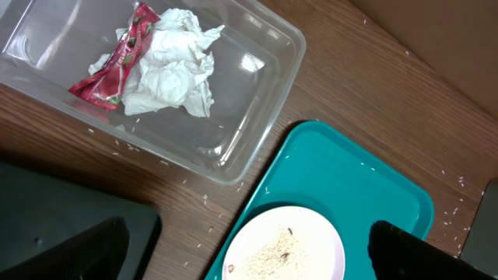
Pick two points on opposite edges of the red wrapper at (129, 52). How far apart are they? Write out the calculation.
Actual span ≈ 12.9 cm
Endpoints: (89, 102), (159, 17)
Span in pixels = √((159 - 89)² + (102 - 17)²) = 110 px
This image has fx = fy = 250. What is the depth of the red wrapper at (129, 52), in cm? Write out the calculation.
Depth = focal length · actual span / span in pixels = 250 · 12.9 / 110 = 29.3 cm
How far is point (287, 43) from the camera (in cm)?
28.5
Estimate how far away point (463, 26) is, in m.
0.339
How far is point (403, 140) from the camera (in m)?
0.431
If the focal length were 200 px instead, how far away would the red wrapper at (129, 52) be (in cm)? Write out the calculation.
Depth = focal length · actual span / span in pixels = 200 · 12.9 / 110 = 23.5 cm
